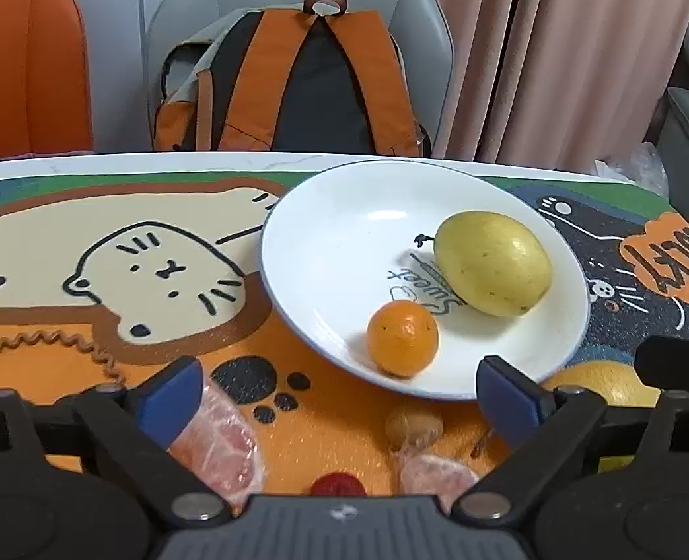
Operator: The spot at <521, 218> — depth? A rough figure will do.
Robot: Close to 345 millimetres.
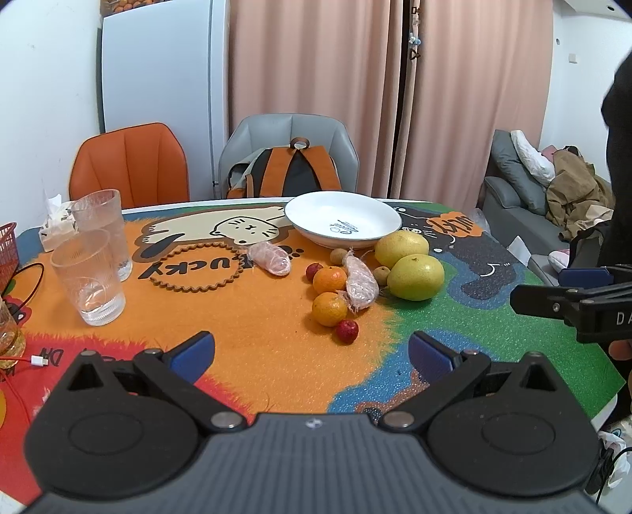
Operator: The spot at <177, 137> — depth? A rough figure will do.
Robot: Close to 1051 millimetres.
